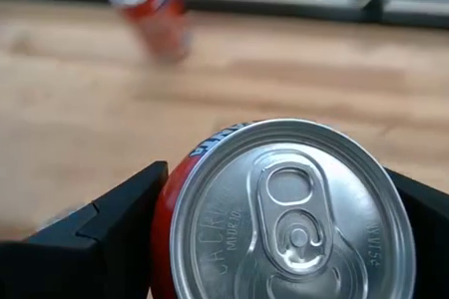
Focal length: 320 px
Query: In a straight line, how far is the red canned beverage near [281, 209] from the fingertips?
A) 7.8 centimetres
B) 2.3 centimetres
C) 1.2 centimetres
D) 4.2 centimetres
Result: D) 4.2 centimetres
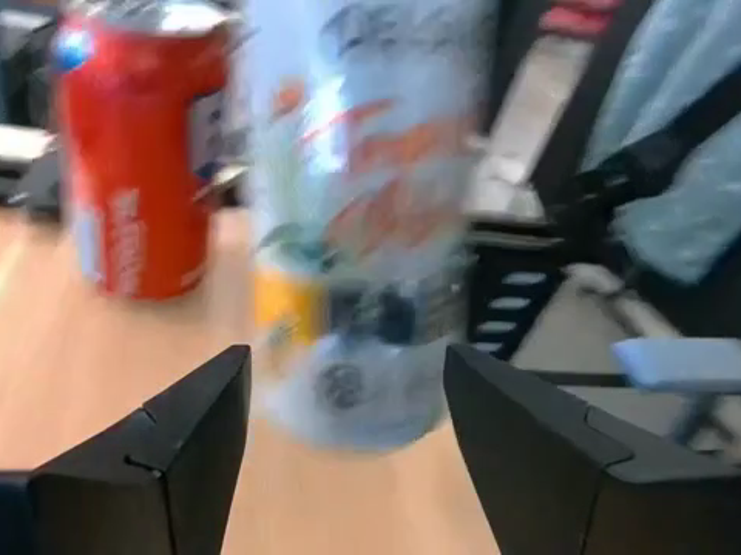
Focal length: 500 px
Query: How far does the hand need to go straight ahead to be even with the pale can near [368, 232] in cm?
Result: 1.0 centimetres.
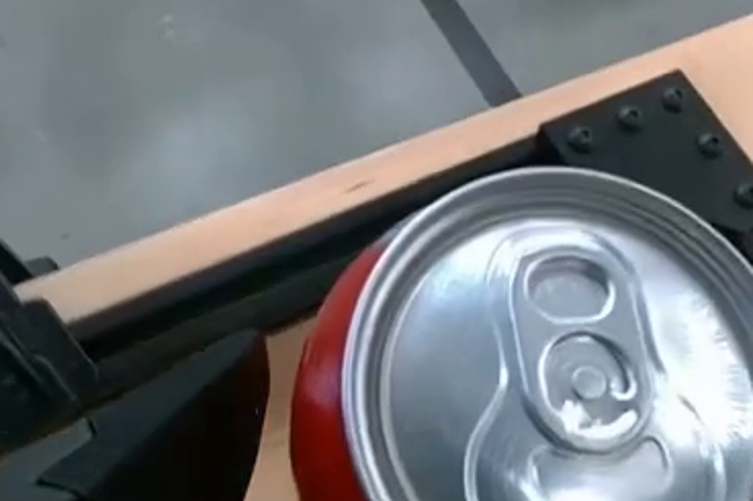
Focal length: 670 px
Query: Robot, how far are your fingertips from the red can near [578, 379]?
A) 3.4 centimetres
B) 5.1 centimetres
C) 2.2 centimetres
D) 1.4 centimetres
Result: A) 3.4 centimetres
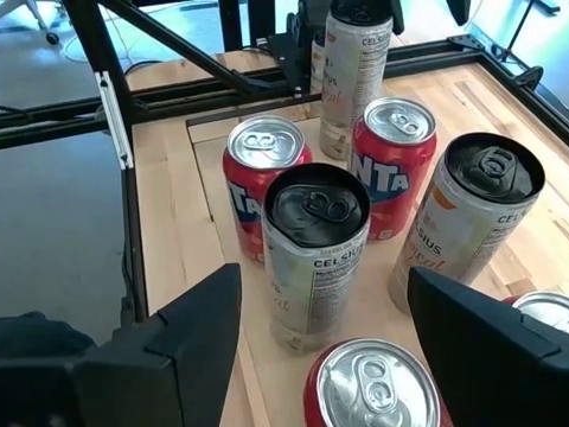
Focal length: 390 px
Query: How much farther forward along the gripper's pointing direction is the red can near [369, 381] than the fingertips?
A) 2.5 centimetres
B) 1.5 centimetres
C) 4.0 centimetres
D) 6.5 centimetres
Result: C) 4.0 centimetres
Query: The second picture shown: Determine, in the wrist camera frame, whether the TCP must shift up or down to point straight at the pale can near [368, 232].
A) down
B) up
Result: B) up
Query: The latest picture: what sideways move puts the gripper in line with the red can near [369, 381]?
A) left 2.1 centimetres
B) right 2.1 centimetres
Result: B) right 2.1 centimetres
